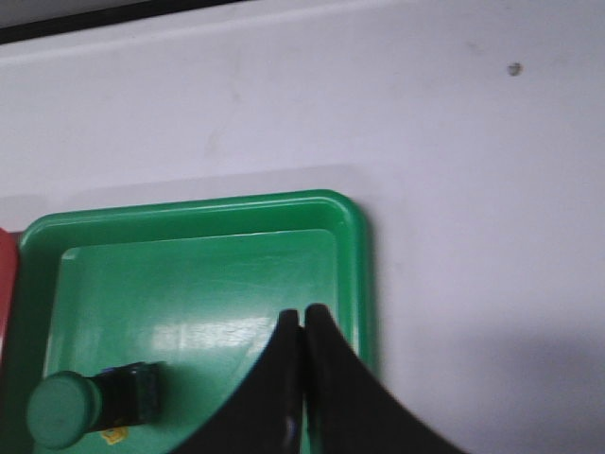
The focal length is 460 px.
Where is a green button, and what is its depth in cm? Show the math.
Position in the image: (63, 409)
Edges: (38, 386), (85, 433)
Apparent size = √((85 − 38)² + (433 − 386)²) = 66 px
Physical size ≈ 3.5 cm
Distance from the camera = focal length × physical size ÷ apparent size = 460 × 3.5 ÷ 66 = 24.4 cm
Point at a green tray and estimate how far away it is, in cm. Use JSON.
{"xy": [180, 286], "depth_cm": 33.3}
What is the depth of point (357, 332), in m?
0.274
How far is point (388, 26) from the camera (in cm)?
35.3
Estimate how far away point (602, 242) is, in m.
0.284
